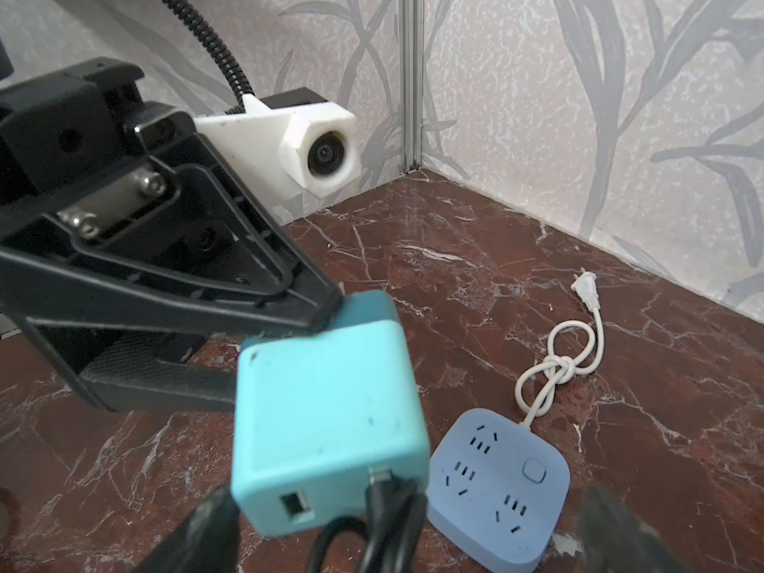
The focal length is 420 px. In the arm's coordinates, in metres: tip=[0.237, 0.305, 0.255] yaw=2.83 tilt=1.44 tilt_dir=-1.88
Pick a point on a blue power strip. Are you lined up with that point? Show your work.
Blue power strip: pixel (500, 489)
Where the gripper would land, going straight down: (398, 505)
Gap right in the picture ~ 0.069 m
Gap up in the picture ~ 0.121 m
Picture right, in the arm's axes = (cos(yaw), sin(yaw)) = (cos(2.83), sin(2.83)) = (-0.952, 0.307)
Picture up, in the arm's axes = (-sin(yaw), cos(yaw)) = (-0.307, -0.952)
Move = gap right * picture right + gap up * picture up = 0.069 * (-0.952, 0.307) + 0.121 * (-0.307, -0.952) = (-0.103, -0.094) m
New position = tip + move = (0.237, 0.305) + (-0.103, -0.094) = (0.134, 0.211) m
Length of the move = sqrt((-0.103)**2 + (-0.094)**2) = 0.139 m
Lined up (within 0.02 m)? 0.139 >= 0.02, so no
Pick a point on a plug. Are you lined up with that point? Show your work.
Plug: pixel (324, 406)
Where the gripper would land, going straight down: (398, 505)
Gap right in the picture ~ -0.015 m
Gap up in the picture ~ 0.009 m
Picture right, in the arm's axes = (cos(yaw), sin(yaw)) = (cos(2.83), sin(2.83)) = (-0.952, 0.307)
Picture up, in the arm's axes = (-sin(yaw), cos(yaw)) = (-0.307, -0.952)
Move = gap right * picture right + gap up * picture up = -0.015 * (-0.952, 0.307) + 0.009 * (-0.307, -0.952) = (0.012, -0.013) m
New position = tip + move = (0.237, 0.305) + (0.012, -0.013) = (0.249, 0.292) m
Length of the move = sqrt(0.012**2 + (-0.013)**2) = 0.018 m
Lined up (within 0.02 m)? 0.018 < 0.02, so yes
